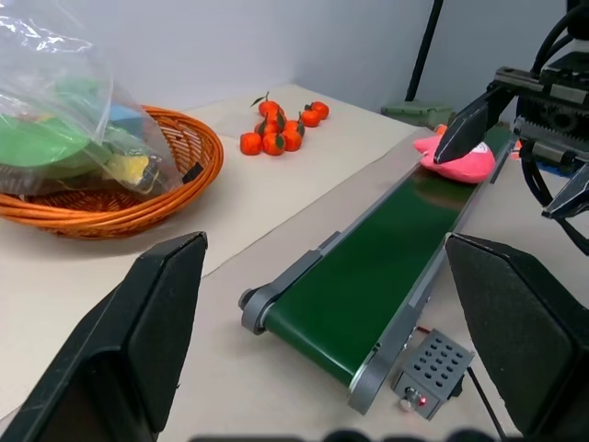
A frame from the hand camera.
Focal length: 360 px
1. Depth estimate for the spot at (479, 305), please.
9 cm
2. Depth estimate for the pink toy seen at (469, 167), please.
46 cm
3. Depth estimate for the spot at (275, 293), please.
28 cm
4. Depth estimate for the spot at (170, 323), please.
8 cm
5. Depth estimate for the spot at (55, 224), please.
33 cm
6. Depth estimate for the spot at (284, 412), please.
27 cm
